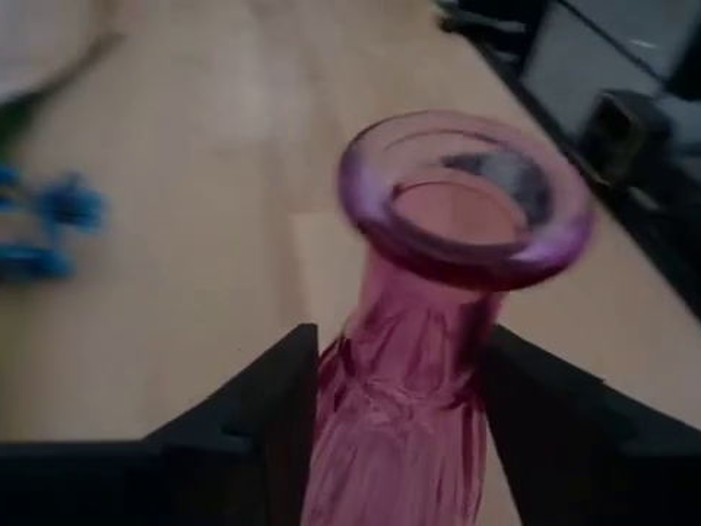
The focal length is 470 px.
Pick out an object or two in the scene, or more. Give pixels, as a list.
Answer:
- pink-purple glass vase (434, 294)

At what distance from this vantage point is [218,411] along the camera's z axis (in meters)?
0.07

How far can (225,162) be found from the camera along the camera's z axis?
296 millimetres

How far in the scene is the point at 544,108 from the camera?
369 mm

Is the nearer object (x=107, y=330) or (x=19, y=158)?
(x=107, y=330)

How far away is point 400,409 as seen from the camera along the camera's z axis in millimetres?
99

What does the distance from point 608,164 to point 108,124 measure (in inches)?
12.60

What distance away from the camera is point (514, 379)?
0.08 metres

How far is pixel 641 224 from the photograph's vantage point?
0.914 ft

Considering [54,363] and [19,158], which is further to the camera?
[19,158]

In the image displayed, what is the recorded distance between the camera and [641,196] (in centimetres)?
28.1

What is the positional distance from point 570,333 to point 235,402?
0.20 meters

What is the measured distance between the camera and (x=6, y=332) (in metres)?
0.21

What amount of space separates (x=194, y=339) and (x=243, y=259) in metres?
0.05

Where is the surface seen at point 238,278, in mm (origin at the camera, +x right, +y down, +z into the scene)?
(-55, 8, 236)

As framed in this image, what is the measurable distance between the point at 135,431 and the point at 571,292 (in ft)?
0.71

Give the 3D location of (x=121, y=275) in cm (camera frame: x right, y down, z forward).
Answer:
(-11.2, 0.6, 23.3)
